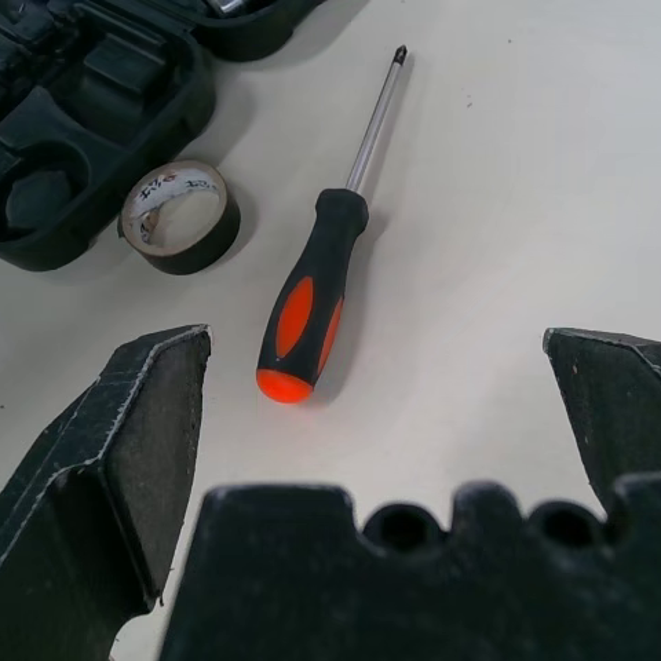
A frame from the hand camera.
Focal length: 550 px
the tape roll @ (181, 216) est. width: 48 mm
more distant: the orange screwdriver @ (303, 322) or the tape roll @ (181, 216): the tape roll
